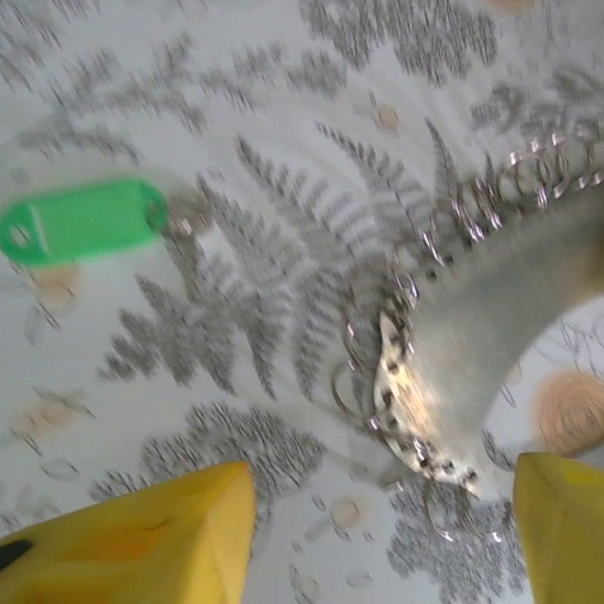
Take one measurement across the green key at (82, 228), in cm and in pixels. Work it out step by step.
True size: about 2.2 cm
Opposite edges: (75, 186), (88, 256)
Size in pixels = sqrt((88 - 75)^2 + (256 - 186)^2) = 71 px
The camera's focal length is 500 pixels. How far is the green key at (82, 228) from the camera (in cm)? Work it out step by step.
Depth = focal length * true size / size in pixels = 500 * 2.2 / 71 = 15.5 cm
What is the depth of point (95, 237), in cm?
15.3
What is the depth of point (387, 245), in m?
0.181
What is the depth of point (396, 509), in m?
0.171
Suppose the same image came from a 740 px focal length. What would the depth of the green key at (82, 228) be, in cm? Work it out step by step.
Depth = focal length * true size / size in pixels = 740 * 2.2 / 71 = 22.9 cm
